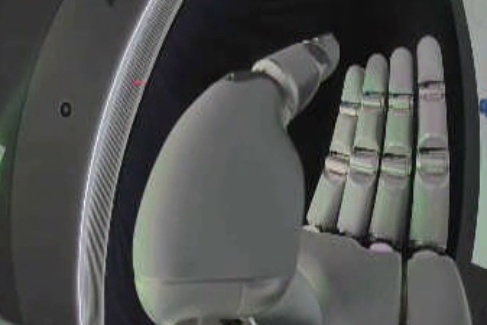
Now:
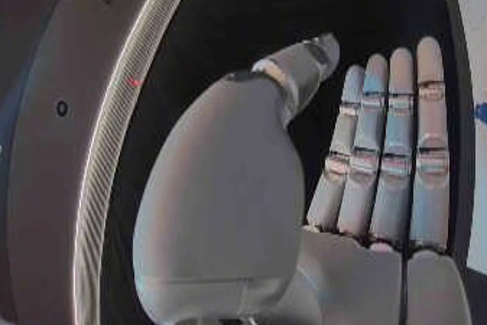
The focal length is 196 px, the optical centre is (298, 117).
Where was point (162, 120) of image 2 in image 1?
[165, 120]
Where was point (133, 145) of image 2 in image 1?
[136, 145]
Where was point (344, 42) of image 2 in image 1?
[344, 42]
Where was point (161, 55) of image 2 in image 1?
[163, 56]
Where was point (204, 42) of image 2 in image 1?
[206, 42]
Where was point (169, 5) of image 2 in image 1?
[171, 5]
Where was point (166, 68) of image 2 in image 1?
[169, 68]
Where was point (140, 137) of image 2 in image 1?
[143, 138]
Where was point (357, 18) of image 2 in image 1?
[359, 15]
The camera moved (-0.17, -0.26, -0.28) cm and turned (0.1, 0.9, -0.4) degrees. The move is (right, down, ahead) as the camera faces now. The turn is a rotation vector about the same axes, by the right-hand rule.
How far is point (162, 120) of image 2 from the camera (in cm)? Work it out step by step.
In image 1: (165, 120)
Lens distortion: too large to triangulate
Depth by eye ~ 91.5 cm
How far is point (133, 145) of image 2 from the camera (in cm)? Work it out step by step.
In image 1: (136, 145)
Lens distortion: too large to triangulate
Depth by eye ~ 100.1 cm
